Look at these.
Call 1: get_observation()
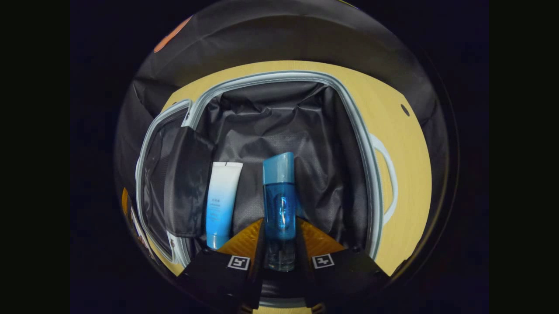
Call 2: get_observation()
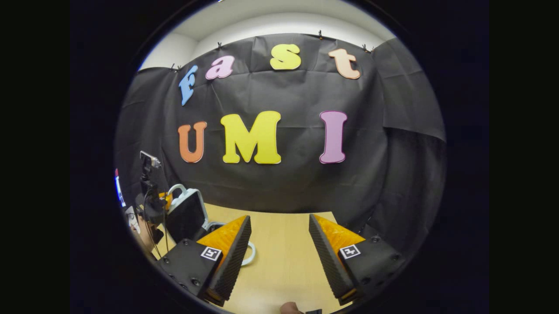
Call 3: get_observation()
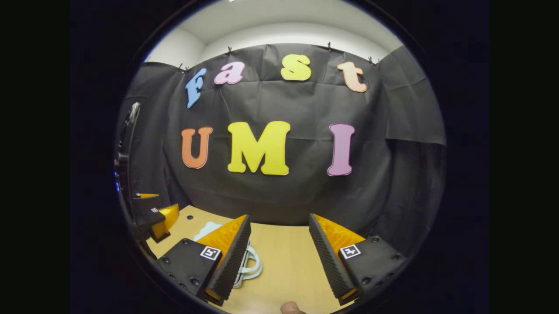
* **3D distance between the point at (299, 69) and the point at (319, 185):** 85cm.
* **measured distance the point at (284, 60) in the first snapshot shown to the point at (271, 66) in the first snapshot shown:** 8cm.
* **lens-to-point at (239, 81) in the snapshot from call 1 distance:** 19cm.
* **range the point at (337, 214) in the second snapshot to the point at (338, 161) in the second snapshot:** 43cm.
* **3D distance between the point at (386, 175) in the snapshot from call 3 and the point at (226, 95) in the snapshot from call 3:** 128cm.
